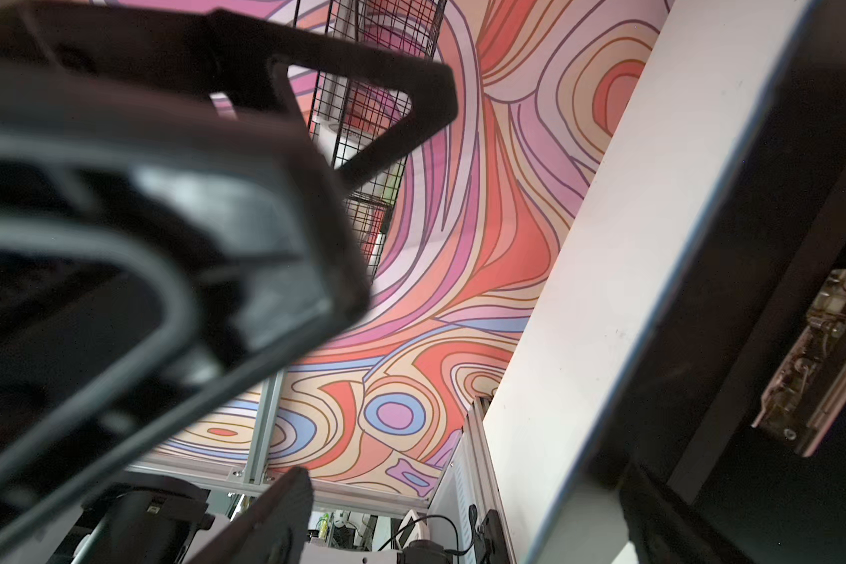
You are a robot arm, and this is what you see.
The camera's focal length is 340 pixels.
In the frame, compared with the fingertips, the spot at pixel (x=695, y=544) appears lower.
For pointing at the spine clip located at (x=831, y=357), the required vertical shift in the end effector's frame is down.
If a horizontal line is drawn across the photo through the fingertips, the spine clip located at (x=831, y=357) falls above it.
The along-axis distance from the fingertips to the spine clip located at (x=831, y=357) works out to 8.7 cm.
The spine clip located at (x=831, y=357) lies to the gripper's right.
